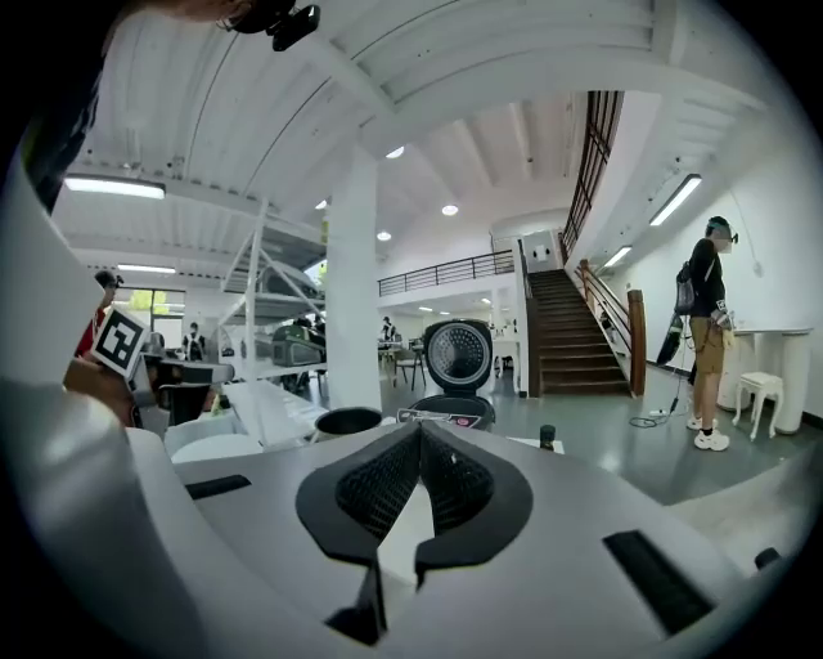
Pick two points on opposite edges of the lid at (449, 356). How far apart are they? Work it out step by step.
Physical size ≈ 24.8 cm
Opposite edges: (426, 356), (491, 356)
Size in the image = 491 - 426 = 65 px
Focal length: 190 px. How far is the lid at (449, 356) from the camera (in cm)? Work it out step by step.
Distance from the camera = focal length × physical size / size in the image = 190 × 24.8 / 65 = 72.5 cm
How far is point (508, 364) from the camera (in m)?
3.743
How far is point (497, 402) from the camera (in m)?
2.365
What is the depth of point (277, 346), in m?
1.060
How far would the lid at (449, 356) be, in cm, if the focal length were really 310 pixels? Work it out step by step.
Distance from the camera = focal length × physical size / size in the image = 310 × 24.8 / 65 = 118.3 cm
